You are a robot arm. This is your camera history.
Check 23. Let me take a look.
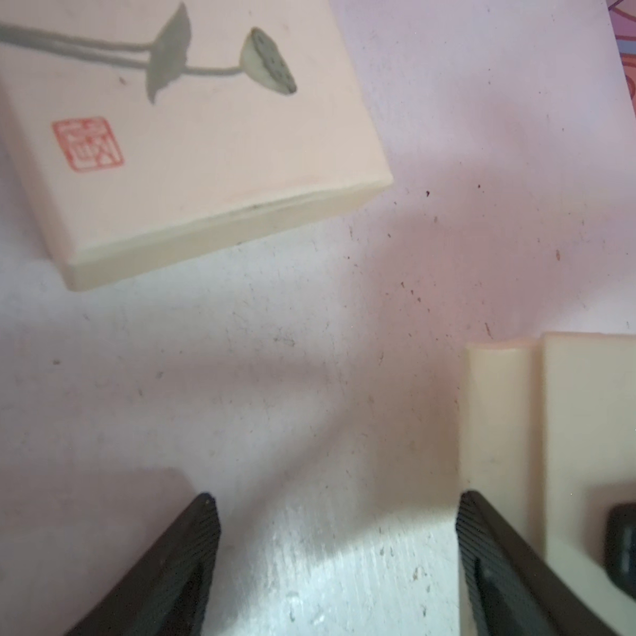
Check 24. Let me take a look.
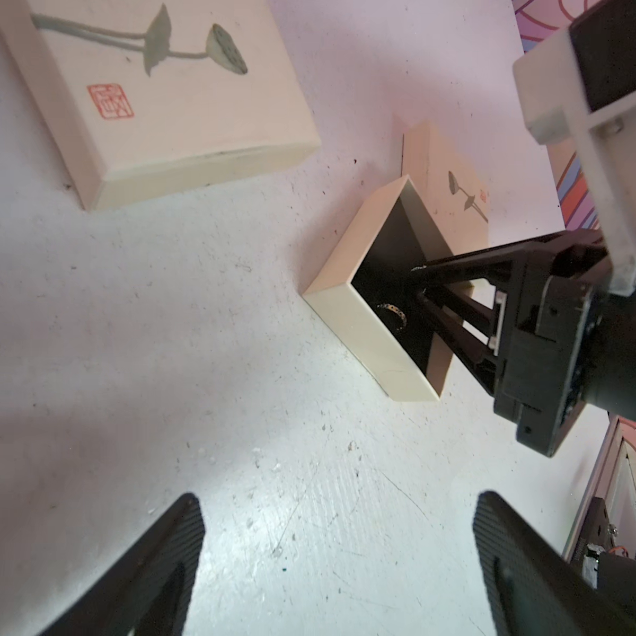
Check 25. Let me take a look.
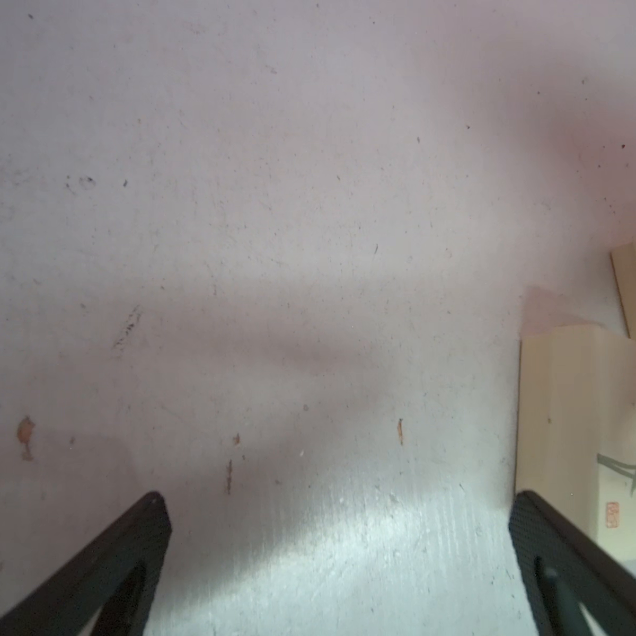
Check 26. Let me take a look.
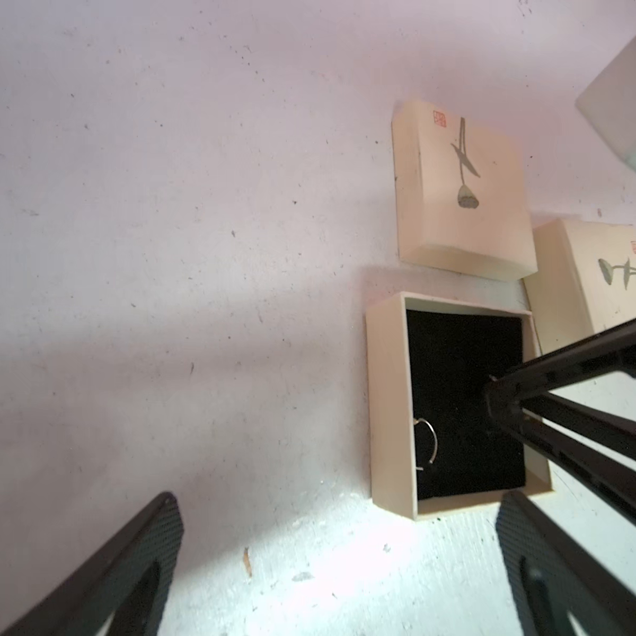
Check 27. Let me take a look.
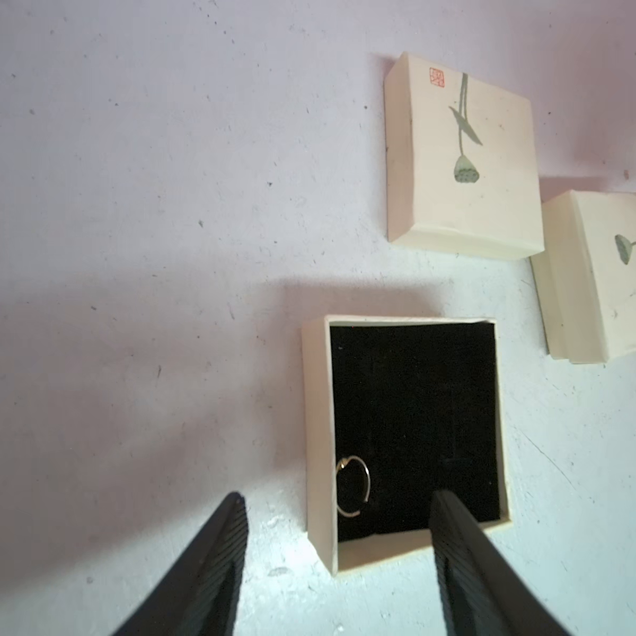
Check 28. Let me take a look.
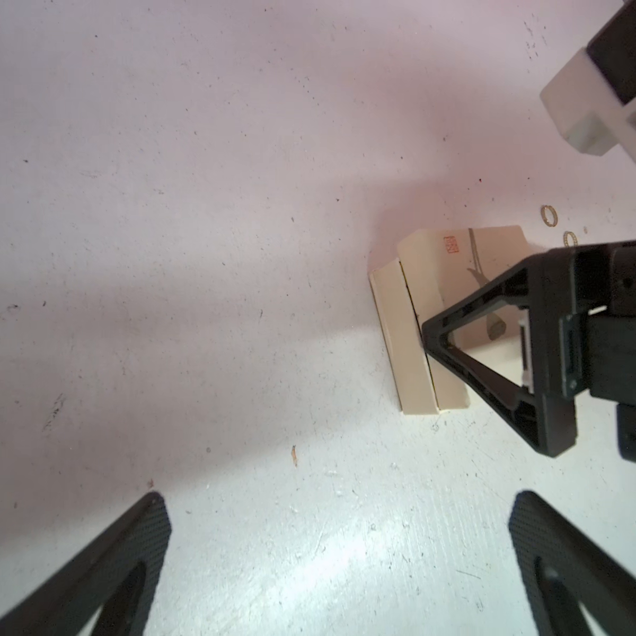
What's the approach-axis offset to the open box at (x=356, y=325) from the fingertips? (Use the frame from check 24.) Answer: Approx. 0.092 m.
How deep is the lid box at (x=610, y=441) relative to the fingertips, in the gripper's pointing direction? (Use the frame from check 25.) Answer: Around 0.045 m to go.
